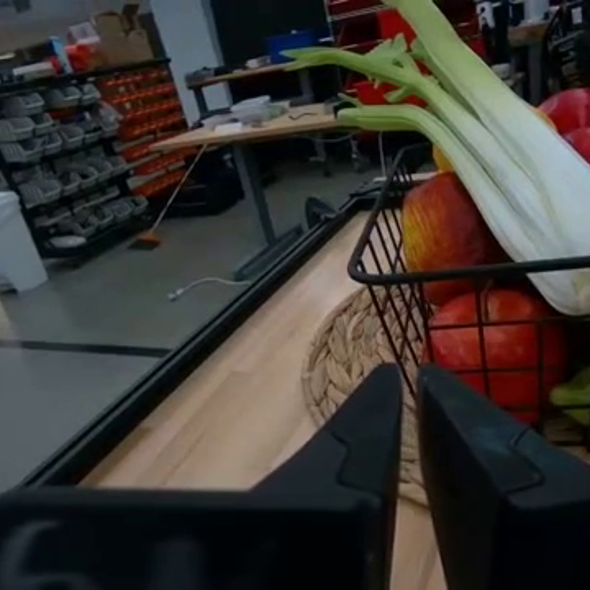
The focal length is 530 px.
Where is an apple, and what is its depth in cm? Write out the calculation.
Position in the image: (525, 346)
Edges: (445, 305), (561, 379)
Span in the image = sqrt((561 - 445)^2 + (379 - 305)^2) = 138 px
True span ≈ 7.0 cm
Depth = focal length * true span / span in the image = 530 * 7.0 / 138 = 26.9 cm
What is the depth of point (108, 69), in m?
4.057
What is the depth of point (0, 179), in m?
3.514
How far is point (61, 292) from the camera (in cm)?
336.3
